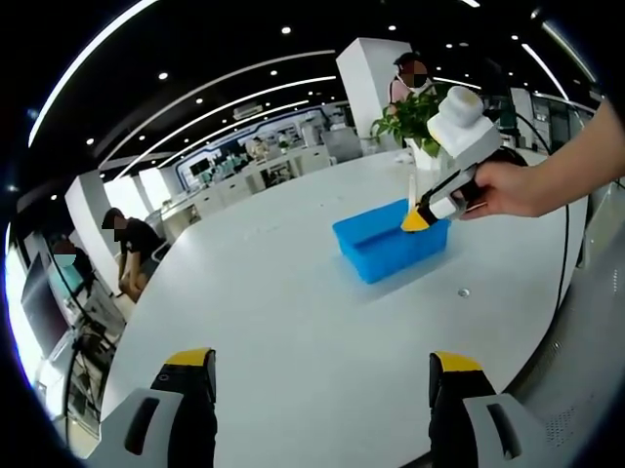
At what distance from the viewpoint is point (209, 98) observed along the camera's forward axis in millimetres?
2751

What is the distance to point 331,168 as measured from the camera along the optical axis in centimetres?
104.6

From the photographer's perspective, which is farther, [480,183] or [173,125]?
[173,125]

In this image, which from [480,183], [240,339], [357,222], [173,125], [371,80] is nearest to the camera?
[480,183]

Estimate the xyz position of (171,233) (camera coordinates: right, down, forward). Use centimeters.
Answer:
(-240.6, -31.1, 258.1)

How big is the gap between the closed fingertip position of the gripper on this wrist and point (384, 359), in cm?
11.3

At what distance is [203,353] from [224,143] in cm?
567.0

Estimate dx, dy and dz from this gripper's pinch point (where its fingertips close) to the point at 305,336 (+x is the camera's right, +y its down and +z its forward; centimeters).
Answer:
(-2.8, 4.9, 13.2)

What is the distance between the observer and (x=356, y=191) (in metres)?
0.63

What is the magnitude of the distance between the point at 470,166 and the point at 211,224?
36.92 inches

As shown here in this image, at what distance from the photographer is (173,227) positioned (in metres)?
2.63

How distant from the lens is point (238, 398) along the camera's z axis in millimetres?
187

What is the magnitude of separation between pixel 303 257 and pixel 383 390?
28.5cm

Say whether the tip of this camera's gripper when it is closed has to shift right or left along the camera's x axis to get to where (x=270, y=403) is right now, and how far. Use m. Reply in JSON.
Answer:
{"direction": "left", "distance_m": 0.062}

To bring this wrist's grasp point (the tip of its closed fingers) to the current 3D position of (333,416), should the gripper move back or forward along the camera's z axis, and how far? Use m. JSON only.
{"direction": "forward", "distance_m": 0.039}

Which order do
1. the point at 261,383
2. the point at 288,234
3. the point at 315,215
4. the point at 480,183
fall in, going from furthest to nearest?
1. the point at 315,215
2. the point at 288,234
3. the point at 261,383
4. the point at 480,183

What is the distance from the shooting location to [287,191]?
865mm

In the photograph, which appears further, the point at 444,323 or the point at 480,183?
the point at 444,323

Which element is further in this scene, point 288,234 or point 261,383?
point 288,234

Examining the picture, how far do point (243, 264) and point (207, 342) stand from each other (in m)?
0.21

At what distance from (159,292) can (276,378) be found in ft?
1.65

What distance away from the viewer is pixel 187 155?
4.20 metres

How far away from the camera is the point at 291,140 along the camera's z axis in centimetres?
443.0

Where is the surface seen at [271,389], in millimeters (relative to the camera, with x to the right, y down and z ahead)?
(-60, 156, 193)

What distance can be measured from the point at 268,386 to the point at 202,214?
8.971 ft

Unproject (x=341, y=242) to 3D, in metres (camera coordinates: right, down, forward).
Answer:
(0.027, -0.018, 0.331)

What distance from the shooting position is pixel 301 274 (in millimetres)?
358
